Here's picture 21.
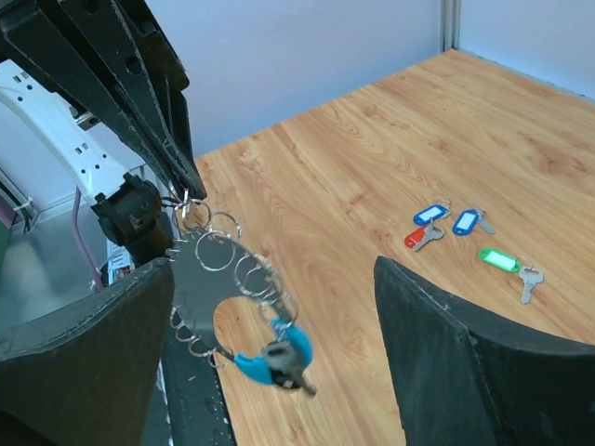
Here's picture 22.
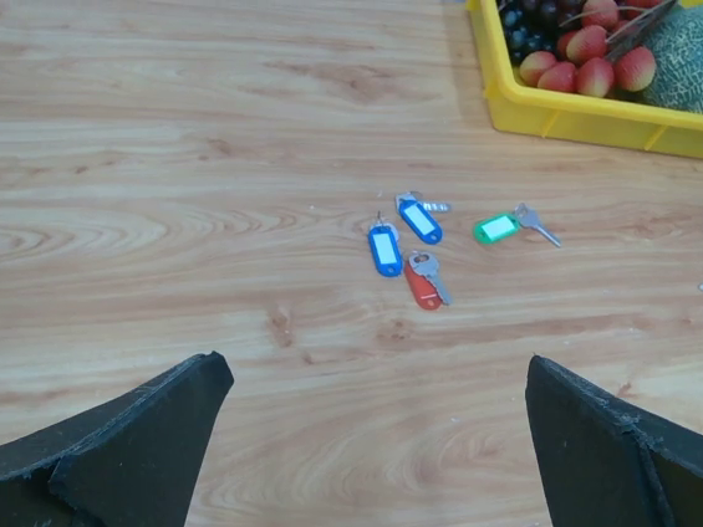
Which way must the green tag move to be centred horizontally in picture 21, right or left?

left

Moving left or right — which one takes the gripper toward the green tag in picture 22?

right

